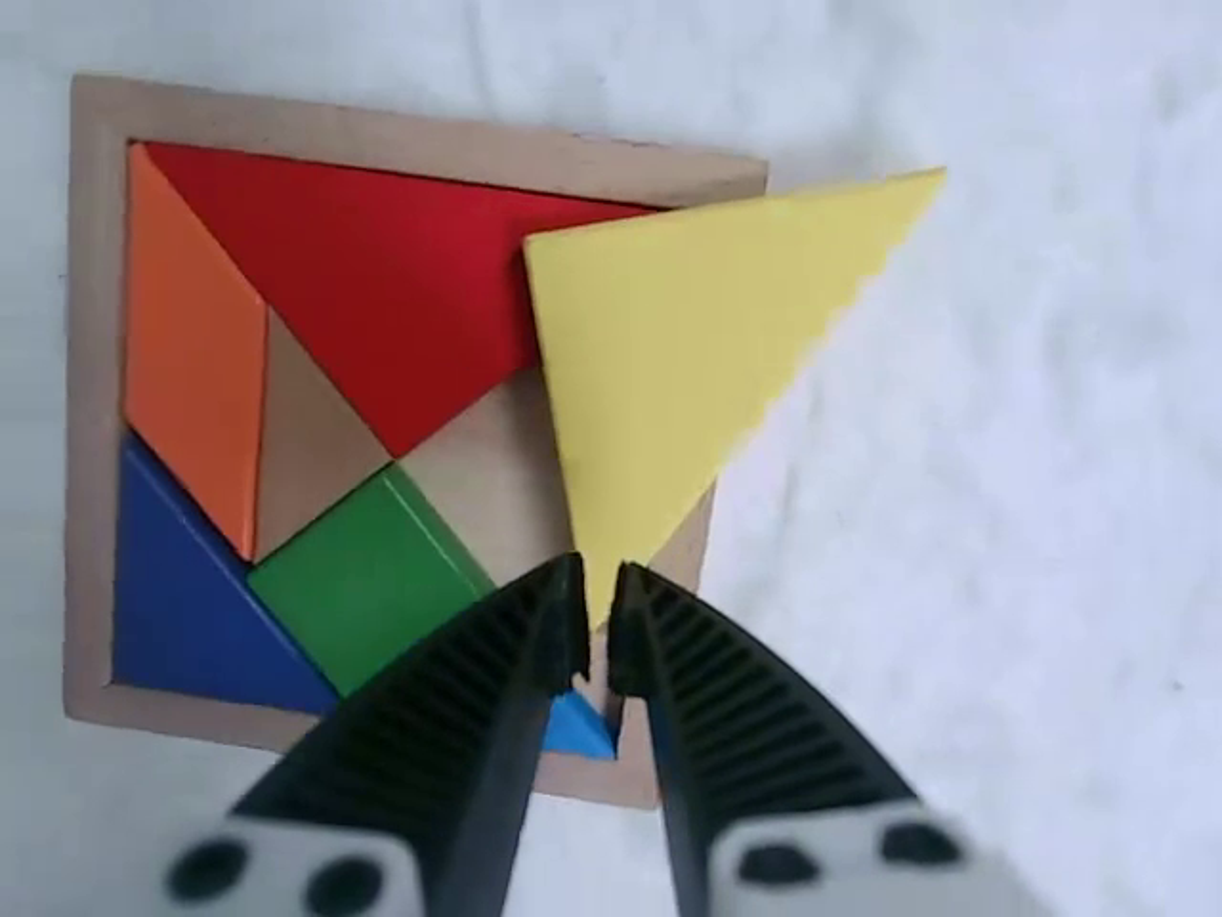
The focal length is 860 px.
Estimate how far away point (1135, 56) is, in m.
0.149
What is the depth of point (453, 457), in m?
0.161
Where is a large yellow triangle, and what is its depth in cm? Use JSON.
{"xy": [688, 365], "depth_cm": 14.9}
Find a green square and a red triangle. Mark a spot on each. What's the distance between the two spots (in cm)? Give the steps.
Green square: at (373, 575), depth ≈ 16.1 cm
Red triangle: at (384, 268), depth ≈ 15.3 cm
Gap across the image ≈ 5.6 cm
Depth gap = 16.1 - 15.3 = 0.8 cm
Straight-line distance = √(gap across the image² + depth gap²) = √(5.6² + 0.8²) = 5.7 cm
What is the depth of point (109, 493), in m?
0.161
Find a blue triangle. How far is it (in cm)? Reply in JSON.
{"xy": [182, 595], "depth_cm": 16.3}
